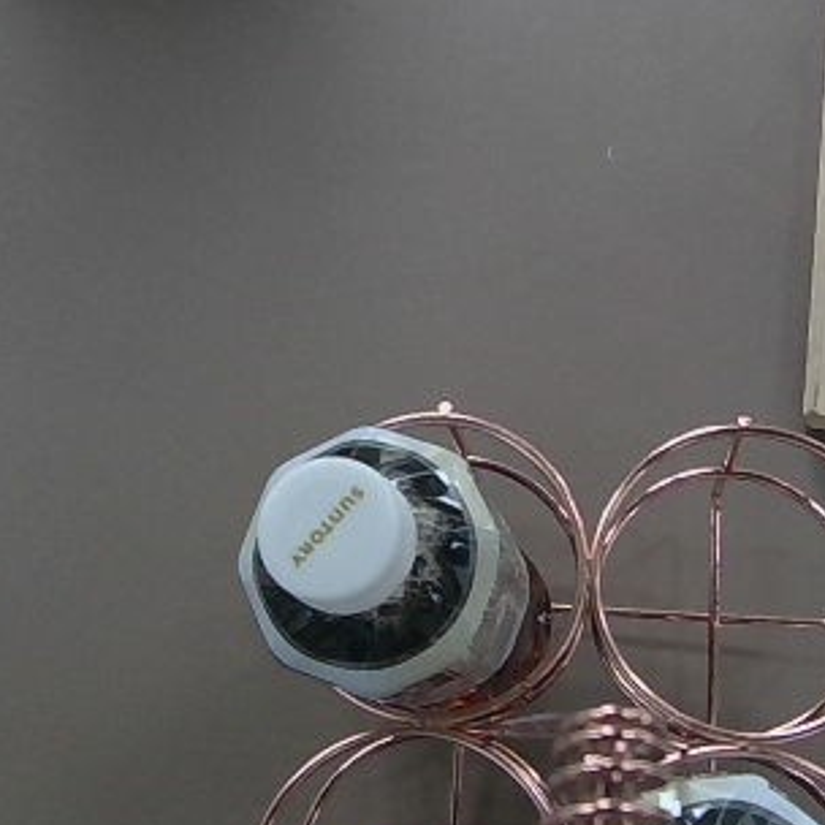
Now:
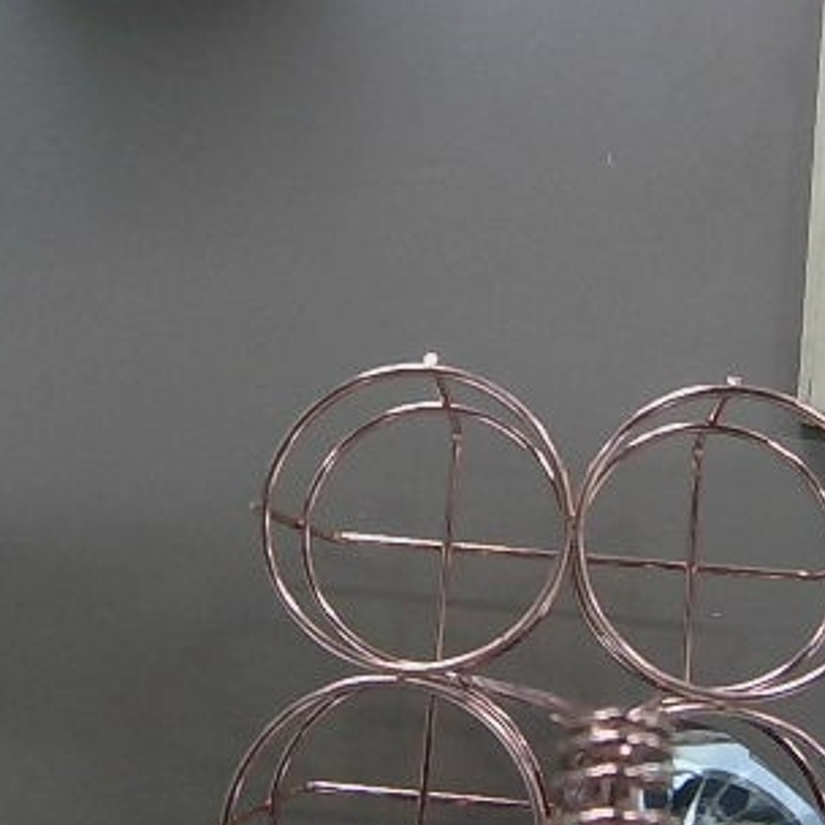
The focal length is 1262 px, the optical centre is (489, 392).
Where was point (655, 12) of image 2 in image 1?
[657, 0]
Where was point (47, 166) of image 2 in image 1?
[28, 158]
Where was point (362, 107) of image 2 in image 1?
[355, 97]
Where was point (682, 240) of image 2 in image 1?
[685, 237]
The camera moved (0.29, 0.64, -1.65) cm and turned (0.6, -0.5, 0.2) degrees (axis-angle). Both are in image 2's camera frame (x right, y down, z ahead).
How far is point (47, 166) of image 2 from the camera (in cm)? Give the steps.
In image 1: (28, 158)
Lens distortion: small
Without the rotation = (28, 158) rotated by (-0.6, 0.5, -0.2) degrees = (41, 174)
Disparity in y = 174 - 166 = 8 px, too small to triangulate
Depth by eye ≈ 55.4 cm
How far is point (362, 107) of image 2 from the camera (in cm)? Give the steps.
In image 1: (355, 97)
Lens distortion: small
Without the rotation = (355, 97) rotated by (-0.6, 0.5, -0.2) degrees = (365, 112)
Disparity in y = 112 - 107 = 5 px, too small to triangulate
Depth by eye ≈ 56.6 cm
